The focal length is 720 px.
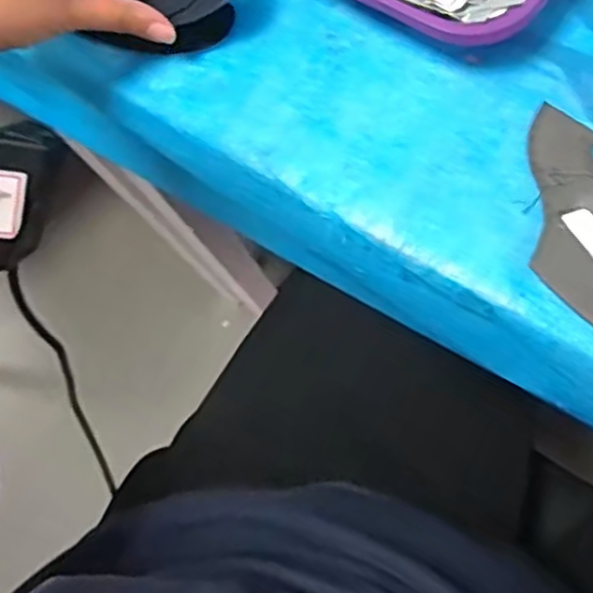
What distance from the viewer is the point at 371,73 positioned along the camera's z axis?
0.39 m

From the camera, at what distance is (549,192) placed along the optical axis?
344mm

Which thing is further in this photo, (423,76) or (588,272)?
(423,76)

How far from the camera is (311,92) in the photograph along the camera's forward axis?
39.1 cm

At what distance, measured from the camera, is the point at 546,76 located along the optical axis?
0.37 meters

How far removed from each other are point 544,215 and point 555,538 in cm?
32.5

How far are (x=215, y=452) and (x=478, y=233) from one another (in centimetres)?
29.4

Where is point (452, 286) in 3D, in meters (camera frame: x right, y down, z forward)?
(0.076, -0.005, 0.348)

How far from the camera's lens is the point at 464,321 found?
1.211 feet

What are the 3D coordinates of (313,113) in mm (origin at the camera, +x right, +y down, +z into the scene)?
(10, -100, 386)

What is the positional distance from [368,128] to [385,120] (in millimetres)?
10

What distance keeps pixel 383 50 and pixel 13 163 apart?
0.645 feet

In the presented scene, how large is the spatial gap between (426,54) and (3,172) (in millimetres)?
222

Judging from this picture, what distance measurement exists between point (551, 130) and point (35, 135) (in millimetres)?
258

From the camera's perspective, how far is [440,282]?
1.149ft

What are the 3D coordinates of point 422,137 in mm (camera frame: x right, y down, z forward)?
(66, -83, 369)

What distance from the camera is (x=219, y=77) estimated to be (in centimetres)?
40.8

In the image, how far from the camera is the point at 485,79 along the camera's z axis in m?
0.37

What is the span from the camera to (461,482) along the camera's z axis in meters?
0.52
